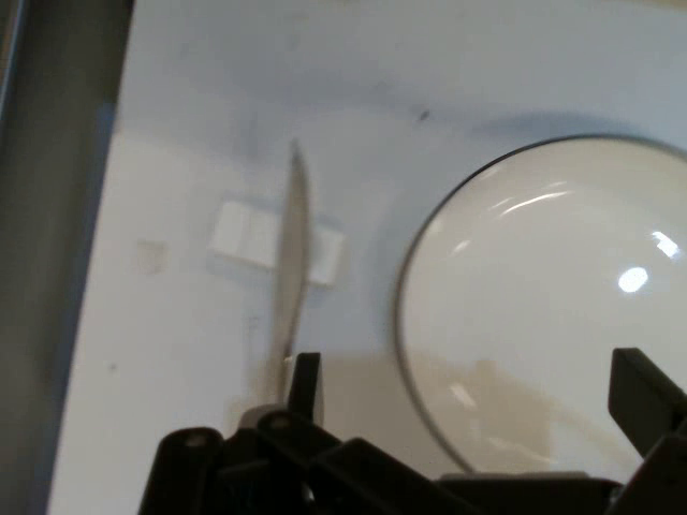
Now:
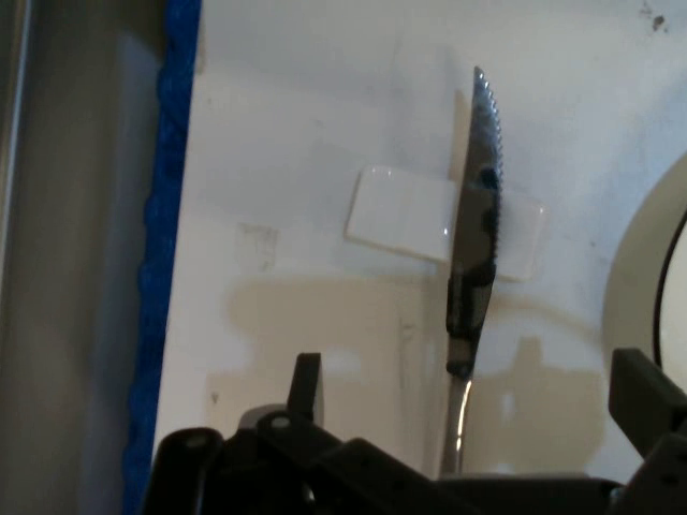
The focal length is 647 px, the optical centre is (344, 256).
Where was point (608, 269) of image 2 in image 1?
[386, 278]
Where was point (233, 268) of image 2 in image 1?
[132, 272]
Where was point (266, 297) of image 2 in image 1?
[154, 294]
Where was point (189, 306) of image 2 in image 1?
[99, 299]
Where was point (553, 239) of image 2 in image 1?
[351, 256]
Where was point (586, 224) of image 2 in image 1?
[373, 246]
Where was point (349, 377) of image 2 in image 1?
[209, 353]
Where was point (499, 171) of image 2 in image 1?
[316, 207]
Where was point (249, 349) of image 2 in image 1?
[140, 331]
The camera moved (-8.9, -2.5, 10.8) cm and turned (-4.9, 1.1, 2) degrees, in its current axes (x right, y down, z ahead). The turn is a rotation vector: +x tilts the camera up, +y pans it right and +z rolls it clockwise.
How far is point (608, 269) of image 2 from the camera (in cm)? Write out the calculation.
Same point in image 1: (386, 278)
Lens distortion: small
With the camera's turn undone = (386, 278) rotated by (4.9, -1.1, -2) degrees = (373, 221)
Parallax in x = 373 − 608 = -235 px
Pixels from centre = 373 − 344 = 29 px
Depth = (focal length × move right − pixels from centre × move ahead) / parallax = (647 × (-8.9) − 29 × 10.8) / (-235) = (-5758.3 − 313.2) / (-235) = -6071.5 / (-235) = 25.8 cm
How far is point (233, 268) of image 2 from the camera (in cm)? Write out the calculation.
Same point in image 1: (132, 272)
Lens distortion: small
With the camera's turn undone = (132, 272) rotated by (4.9, -1.1, -2) degrees = (118, 224)
Parallax in x = 118 − 233 = -115 px
Pixels from centre = 118 − 344 = -226 px
Depth = (focal length × move right − pixels from centre × move ahead) / parallax = (647 × (-8.9) − (-226) × 10.8) / (-115) = (-5758.3 − (-2440.8)) / (-115) = -3317.5 / (-115) = 28.8 cm
